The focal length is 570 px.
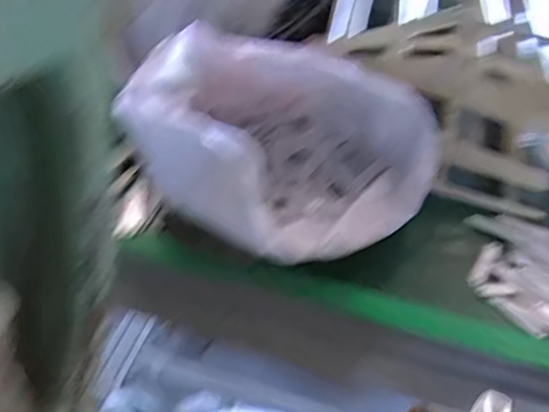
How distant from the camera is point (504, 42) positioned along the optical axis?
2.792ft

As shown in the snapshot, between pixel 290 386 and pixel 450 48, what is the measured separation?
0.862 metres

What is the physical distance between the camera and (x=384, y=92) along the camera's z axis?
76.4 centimetres

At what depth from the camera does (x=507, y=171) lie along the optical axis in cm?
88.5

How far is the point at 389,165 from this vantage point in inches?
31.45

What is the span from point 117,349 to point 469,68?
1.032 m

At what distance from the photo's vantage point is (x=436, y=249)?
0.947 metres

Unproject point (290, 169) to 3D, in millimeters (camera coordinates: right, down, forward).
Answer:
(25, -55, 864)

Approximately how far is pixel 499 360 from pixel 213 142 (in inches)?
17.24

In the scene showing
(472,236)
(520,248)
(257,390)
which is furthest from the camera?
(257,390)

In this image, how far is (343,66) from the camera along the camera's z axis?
76.2cm

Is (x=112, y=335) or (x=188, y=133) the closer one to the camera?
(x=188, y=133)

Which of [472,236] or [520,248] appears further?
[472,236]

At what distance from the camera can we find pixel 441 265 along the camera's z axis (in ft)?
3.144

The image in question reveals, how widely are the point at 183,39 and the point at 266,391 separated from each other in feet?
3.023

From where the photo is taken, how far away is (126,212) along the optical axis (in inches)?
31.70

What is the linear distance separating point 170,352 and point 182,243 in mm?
706

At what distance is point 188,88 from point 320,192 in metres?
0.234

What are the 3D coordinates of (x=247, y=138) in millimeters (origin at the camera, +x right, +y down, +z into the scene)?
(-33, -81, 691)

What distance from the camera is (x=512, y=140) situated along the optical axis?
38.10 inches

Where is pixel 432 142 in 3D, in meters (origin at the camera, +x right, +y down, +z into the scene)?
(0.220, -0.089, 0.797)

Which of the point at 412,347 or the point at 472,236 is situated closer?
the point at 412,347

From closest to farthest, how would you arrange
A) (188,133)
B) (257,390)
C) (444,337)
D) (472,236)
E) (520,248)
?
(188,133), (444,337), (520,248), (472,236), (257,390)
